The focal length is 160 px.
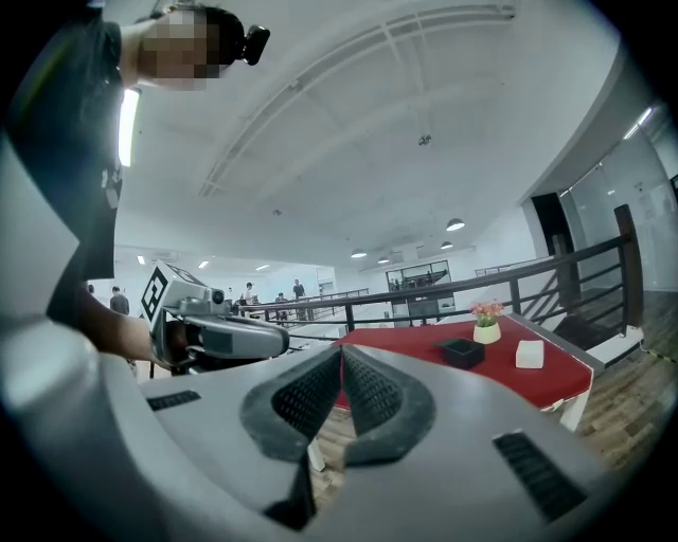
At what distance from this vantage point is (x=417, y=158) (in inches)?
115.24

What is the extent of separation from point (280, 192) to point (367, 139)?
2.296m

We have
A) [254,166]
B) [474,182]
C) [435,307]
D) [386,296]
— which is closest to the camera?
[386,296]

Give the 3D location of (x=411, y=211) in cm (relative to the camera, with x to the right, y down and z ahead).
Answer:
(245.1, -193.4, 507.7)

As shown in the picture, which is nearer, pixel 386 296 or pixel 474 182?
pixel 386 296

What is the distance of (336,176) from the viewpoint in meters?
3.347

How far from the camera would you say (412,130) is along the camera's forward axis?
224.1 cm

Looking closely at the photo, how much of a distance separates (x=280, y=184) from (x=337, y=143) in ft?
5.245

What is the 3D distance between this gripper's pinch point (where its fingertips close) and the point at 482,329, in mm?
833

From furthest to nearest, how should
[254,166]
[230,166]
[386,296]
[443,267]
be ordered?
[443,267] → [254,166] → [230,166] → [386,296]

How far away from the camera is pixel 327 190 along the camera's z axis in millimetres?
3787

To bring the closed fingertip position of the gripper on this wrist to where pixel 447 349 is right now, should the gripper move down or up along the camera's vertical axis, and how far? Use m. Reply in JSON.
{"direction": "down", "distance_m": 0.267}

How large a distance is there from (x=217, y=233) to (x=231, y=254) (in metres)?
0.650

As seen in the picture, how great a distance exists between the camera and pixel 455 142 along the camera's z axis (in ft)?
7.839

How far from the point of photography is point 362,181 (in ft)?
11.869

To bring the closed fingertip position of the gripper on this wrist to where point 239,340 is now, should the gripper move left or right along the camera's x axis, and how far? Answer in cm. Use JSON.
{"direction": "left", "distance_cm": 8.4}

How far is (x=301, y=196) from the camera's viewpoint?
3.852 m

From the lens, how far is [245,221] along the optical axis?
369.2 centimetres

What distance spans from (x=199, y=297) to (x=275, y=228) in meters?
4.631

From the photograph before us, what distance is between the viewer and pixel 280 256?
4.648 meters

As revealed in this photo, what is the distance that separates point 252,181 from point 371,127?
8.580 feet

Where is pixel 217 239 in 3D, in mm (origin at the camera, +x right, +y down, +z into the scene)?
(-3025, -678, 3349)

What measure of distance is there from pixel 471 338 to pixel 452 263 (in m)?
6.428

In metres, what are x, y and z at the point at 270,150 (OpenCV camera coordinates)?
(-1.252, -2.095, 2.364)

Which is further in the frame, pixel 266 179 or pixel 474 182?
pixel 474 182

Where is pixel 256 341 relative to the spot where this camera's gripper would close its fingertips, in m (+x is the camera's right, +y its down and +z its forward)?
(-0.069, 0.014, 0.021)
